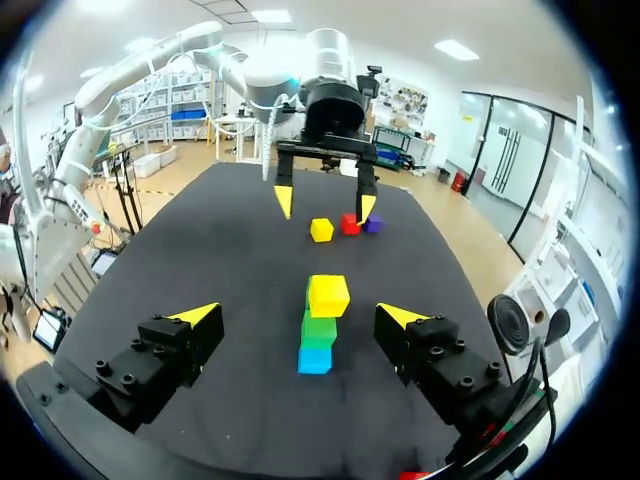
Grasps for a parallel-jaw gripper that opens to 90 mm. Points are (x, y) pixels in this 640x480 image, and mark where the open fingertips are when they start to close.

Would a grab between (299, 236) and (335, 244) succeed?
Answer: No

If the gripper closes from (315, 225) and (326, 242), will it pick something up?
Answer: Yes

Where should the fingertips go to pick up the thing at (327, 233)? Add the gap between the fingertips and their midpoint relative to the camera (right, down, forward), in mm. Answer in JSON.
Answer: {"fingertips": [[307, 234], [333, 232]], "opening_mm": 53, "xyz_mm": [27, 2, 390]}

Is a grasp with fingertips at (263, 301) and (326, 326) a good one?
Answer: No

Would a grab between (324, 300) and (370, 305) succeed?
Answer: No

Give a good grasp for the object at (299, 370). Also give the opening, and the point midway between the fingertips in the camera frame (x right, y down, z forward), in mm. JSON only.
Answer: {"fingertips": [[298, 312], [349, 321]], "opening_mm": 51, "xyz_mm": [17, 82, 191]}

